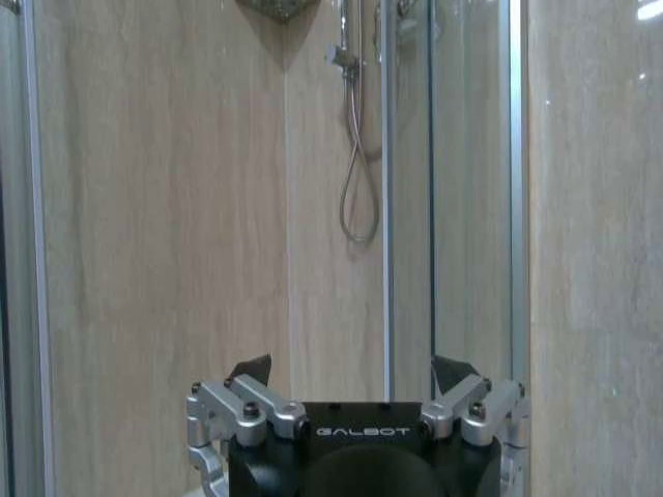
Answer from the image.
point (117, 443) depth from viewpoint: 96.6 centimeters
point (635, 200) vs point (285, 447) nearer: Point (285, 447)
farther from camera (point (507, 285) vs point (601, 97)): Point (507, 285)
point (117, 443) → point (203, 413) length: 106.3 centimeters
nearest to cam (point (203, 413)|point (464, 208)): Point (203, 413)
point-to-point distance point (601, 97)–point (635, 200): 16.8 centimeters
